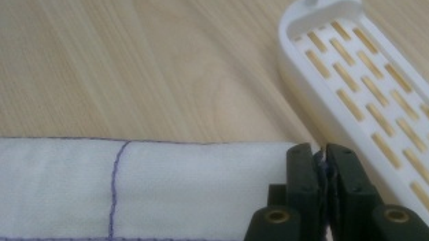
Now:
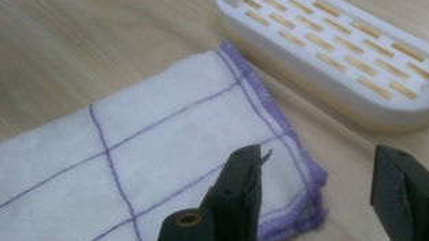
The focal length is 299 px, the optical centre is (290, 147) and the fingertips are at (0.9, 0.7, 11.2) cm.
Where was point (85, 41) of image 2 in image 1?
[114, 22]
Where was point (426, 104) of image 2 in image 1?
out of view
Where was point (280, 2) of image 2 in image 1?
[349, 50]
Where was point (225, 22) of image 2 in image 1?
[279, 57]
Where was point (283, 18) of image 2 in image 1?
[347, 73]
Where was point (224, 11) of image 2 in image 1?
[282, 46]
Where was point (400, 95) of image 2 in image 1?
out of view
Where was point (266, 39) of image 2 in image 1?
[319, 97]
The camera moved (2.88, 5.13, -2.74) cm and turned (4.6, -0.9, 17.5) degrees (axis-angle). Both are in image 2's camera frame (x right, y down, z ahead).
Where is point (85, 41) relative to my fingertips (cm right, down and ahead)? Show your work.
In image 1: (114, 22)
Lens distortion: small
With the camera's turn undone = (114, 22) rotated by (-4.6, 0.9, -17.5) degrees = (99, 105)
Shift in y = 105 - 41 = 64 px
Pixels from centre = 105 - 147 = -42 px
Depth = (focal length · move down - pixels from centre · move ahead) / shift = (299 · 5.13 - (-42) · (-2.74)) / 64 = (1533.87 - 115.08) / 64 = 1418.79 / 64 = 22.2 cm
Right of the camera ≈ -15.3 cm
Down from the camera ≈ -8.0 cm
From the fingertips = (right, down, depth) - fingertips = (-15.3, -8.0, 22.2) - (0.9, 0.7, 11.2) = (-16.2, -8.7, 11.0) cm
Is that point where the fingertips would close? no
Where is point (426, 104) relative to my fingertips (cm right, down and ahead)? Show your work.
In image 1: out of view, so can't triangulate
Depth ≈ 15.2 cm
Right of the camera = (x - centre x) · depth / focal length = (426 - 290) · 15.2 / 299 = 6.9 cm
Down from the camera = (y - centre y) · depth / focal length = (104 - 147) · 15.2 / 299 = -2.2 cm
From the fingertips = (right, down, depth) - fingertips = (6.9, -2.2, 15.2) - (0.9, 0.7, 11.2) = (6.0, -2.9, 4.0) cm
Is that point where the fingertips would close? no
